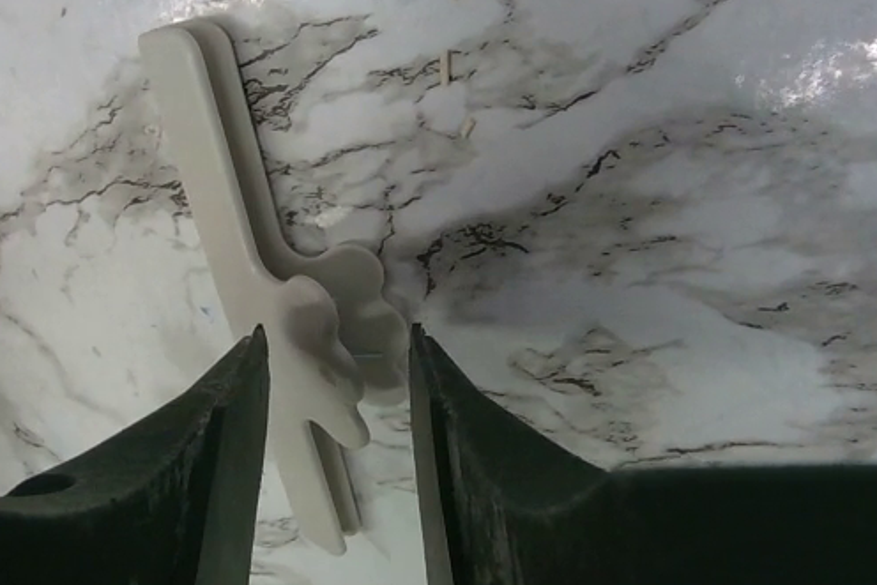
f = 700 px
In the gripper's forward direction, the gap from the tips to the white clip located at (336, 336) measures 9 millimetres.
